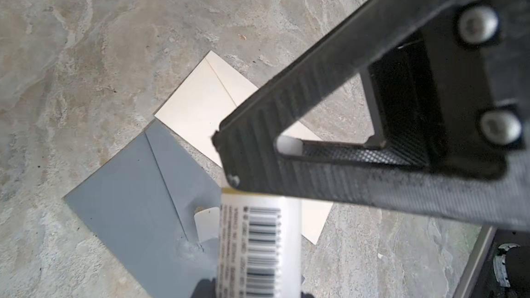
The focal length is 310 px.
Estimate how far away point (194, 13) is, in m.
0.40
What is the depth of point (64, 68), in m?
0.32
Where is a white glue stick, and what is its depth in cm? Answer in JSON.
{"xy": [256, 247], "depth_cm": 8.2}
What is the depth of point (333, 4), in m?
0.49
